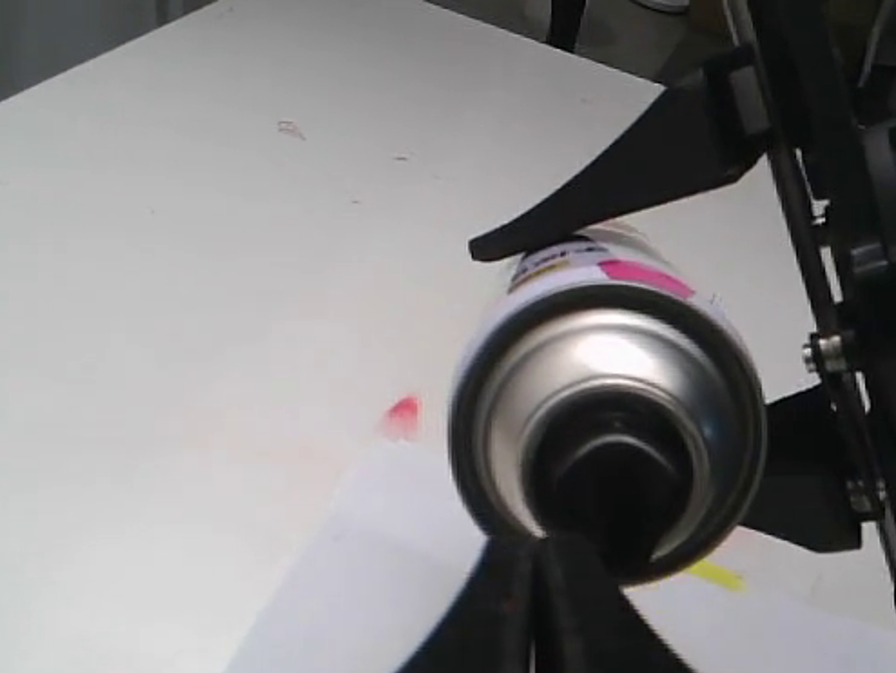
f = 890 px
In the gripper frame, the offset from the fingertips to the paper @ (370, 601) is 57 mm to the left, 107 mm down and 169 mm forward.
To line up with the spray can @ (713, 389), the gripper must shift right.
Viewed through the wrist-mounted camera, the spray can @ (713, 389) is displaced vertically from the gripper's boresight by 18 mm up.
